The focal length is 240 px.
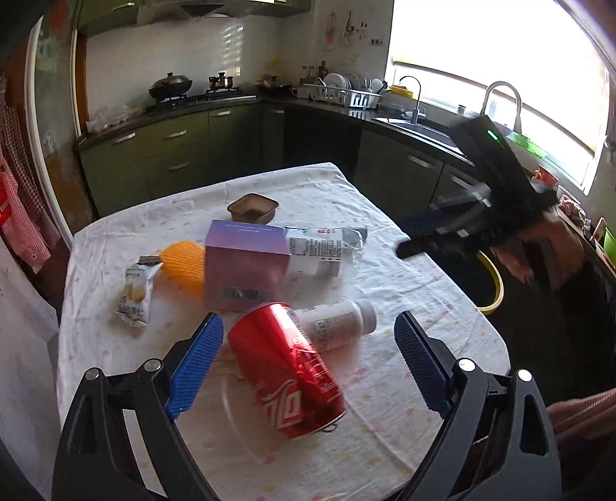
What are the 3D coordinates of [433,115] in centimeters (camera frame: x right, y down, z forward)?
(74.8, -81.1, 106.3)

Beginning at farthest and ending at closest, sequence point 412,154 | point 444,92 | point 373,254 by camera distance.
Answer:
1. point 444,92
2. point 412,154
3. point 373,254

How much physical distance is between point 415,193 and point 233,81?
1.737 meters

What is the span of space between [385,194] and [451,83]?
89.4 cm

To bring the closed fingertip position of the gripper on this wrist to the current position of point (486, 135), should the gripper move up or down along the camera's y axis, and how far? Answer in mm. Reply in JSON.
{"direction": "up", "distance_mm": 127}

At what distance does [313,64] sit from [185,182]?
132.9 cm

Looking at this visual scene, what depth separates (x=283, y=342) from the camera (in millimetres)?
165

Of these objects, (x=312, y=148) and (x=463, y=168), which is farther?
(x=312, y=148)

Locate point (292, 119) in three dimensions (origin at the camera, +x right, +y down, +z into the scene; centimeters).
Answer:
(-7.9, -79.0, 123.8)

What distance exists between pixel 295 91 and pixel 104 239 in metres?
1.639

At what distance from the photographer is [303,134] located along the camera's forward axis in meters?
1.227

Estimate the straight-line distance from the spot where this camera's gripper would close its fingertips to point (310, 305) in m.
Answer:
0.151

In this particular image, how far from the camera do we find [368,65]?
118.9cm

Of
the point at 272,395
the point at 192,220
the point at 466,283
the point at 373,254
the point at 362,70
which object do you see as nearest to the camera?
the point at 272,395

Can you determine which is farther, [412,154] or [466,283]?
[412,154]

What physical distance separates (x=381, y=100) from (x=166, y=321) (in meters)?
1.617

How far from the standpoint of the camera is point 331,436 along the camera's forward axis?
0.550ft

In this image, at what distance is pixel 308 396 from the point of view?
140 millimetres

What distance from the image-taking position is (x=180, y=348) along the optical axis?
8.1 cm

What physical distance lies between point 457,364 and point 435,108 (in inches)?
58.63

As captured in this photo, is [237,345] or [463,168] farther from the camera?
[463,168]

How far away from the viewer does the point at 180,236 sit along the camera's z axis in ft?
1.146

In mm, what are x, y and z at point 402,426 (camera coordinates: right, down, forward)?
(96, 169, 173)

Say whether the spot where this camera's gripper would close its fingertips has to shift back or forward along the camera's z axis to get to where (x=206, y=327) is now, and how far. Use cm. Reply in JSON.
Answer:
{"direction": "back", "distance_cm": 3.2}

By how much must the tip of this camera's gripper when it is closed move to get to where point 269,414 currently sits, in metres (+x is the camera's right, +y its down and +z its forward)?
(-0.028, 0.092, 0.024)

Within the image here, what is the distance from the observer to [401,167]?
852 millimetres

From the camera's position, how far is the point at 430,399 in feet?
0.227
